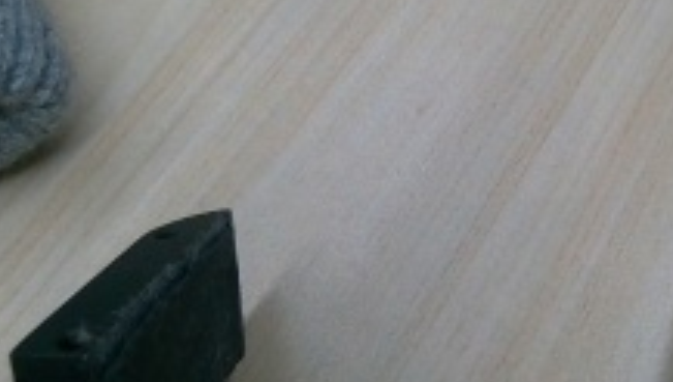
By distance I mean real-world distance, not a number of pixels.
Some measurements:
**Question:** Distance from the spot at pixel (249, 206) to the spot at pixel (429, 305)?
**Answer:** ~3.6 cm

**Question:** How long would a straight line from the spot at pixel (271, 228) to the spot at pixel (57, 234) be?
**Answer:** ~3.6 cm

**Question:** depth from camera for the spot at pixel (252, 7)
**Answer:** ~14.2 cm

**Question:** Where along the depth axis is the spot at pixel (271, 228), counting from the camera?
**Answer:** ~11.7 cm

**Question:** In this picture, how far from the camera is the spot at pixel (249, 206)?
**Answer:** ~12.0 cm

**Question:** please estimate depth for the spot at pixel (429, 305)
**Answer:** ~10.7 cm

